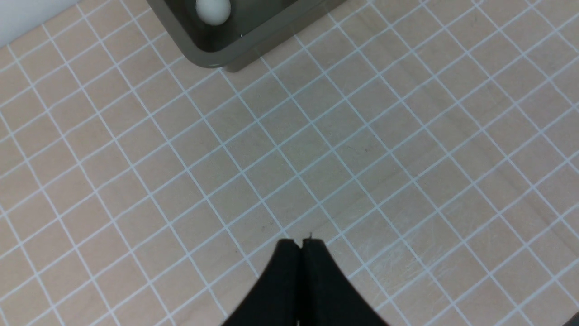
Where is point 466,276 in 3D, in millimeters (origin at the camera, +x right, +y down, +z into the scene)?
(176, 109, 413)

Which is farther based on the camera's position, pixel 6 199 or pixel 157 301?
pixel 6 199

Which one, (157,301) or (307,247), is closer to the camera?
(307,247)

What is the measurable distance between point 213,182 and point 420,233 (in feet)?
0.74

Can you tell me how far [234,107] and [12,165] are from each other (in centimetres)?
26.2

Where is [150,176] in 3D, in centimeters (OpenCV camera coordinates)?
(-15.6, 1.0, 45.6)

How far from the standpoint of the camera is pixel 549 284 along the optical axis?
16.04 inches

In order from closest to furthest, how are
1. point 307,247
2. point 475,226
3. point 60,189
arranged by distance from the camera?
1. point 307,247
2. point 475,226
3. point 60,189

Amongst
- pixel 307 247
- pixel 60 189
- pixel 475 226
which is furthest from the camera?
pixel 60 189

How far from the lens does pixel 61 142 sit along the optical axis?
47.1cm

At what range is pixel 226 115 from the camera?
18.37 inches

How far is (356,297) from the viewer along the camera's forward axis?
0.08 m

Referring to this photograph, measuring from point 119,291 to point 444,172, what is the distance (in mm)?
365

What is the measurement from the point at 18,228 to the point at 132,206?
0.13 m

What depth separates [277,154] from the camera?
1.486ft

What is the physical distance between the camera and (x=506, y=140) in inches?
17.41

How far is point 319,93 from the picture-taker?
46.7cm

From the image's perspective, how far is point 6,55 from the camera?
50.0 cm

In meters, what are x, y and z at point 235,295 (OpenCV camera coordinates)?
(-0.057, 0.131, 0.421)

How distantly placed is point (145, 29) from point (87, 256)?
27.2 cm

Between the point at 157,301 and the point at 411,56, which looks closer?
the point at 157,301

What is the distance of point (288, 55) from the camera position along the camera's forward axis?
1.572 ft

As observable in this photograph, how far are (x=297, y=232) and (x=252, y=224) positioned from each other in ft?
0.16
